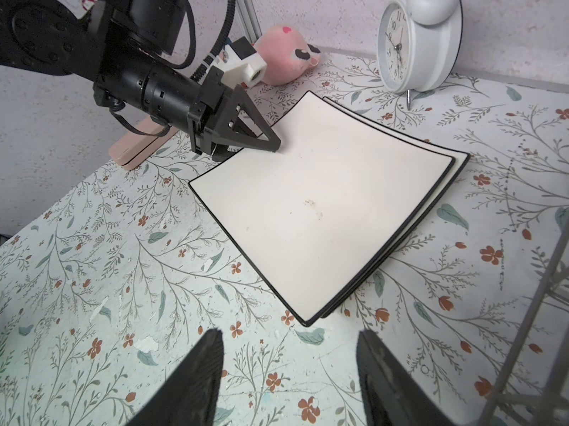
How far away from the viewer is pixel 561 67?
29.2 cm

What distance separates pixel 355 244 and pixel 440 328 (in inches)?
3.62

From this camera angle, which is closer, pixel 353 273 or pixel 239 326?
pixel 353 273

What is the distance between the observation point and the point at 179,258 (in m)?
0.317

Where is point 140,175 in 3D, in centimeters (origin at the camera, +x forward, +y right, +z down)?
(44.7, -26.5, -6.5)

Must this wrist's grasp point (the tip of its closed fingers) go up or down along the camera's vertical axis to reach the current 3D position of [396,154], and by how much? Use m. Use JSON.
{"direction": "up", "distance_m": 0.112}

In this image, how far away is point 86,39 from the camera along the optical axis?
210 mm

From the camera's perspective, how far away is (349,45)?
0.486 metres

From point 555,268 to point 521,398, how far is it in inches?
4.01

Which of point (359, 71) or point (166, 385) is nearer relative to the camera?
point (166, 385)

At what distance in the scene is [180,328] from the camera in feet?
0.874

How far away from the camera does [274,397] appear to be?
207 mm

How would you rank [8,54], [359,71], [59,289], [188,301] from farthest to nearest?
[359,71], [59,289], [188,301], [8,54]

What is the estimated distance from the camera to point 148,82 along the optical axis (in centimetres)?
24.8

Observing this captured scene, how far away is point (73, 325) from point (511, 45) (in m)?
0.678

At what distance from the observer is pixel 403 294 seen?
21.7 centimetres

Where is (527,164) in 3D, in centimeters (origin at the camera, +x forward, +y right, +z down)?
(24.0, 25.4, -4.7)

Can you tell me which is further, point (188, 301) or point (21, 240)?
point (21, 240)

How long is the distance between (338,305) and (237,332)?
108 mm

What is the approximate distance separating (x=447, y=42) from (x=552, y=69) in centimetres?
17.6

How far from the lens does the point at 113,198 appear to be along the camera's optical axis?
43.2cm

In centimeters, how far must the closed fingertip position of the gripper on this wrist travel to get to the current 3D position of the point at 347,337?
14.1

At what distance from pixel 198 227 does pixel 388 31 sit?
1.207 ft

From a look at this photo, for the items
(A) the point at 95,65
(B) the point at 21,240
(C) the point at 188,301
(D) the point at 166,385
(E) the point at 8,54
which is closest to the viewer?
(D) the point at 166,385

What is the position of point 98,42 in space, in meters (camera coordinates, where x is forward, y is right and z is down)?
(0.215, -0.167, -0.145)

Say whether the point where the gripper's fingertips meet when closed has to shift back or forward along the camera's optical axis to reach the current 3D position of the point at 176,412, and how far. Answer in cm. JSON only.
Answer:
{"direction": "back", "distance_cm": 3.5}

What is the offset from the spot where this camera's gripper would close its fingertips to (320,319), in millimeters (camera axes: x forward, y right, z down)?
(131, 33, 46)
